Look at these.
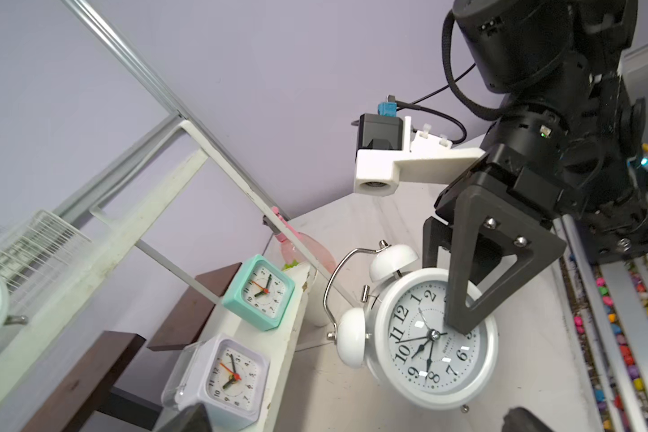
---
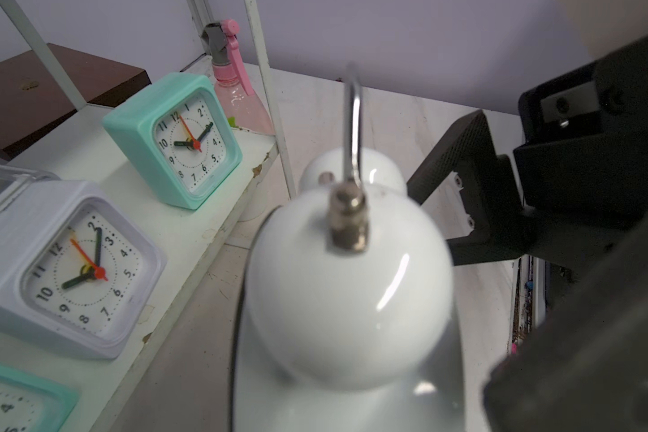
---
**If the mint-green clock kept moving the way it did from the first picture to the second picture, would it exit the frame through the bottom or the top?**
the top

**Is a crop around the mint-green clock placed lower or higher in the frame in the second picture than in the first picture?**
higher

